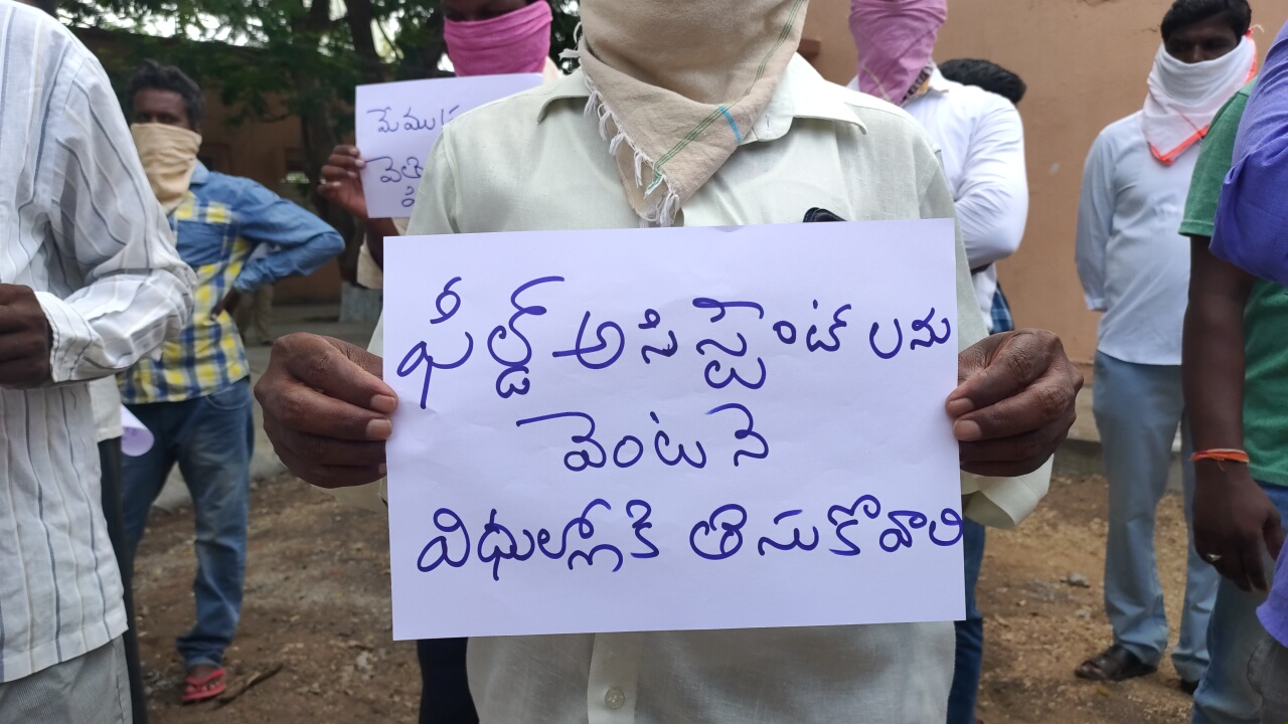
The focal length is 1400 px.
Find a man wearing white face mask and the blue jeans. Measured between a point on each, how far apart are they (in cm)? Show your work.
Man wearing white face mask: at (207, 354), depth ~ 353.5 cm
Blue jeans: at (1134, 512), depth ~ 356.0 cm
Gap across the image ~ 238.7 cm
Depth gap = 356.0 - 353.5 = 2.5 cm
Distance = sqrt(gap across the image**2 + depth gap**2) = sqrt(238.7**2 + 2.5**2) = 238.7 cm
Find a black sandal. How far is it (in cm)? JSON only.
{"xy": [1114, 666], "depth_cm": 358.7}
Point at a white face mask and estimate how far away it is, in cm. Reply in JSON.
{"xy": [166, 160], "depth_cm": 347.3}
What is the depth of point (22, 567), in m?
2.037
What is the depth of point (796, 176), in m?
1.900
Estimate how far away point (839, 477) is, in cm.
181.3
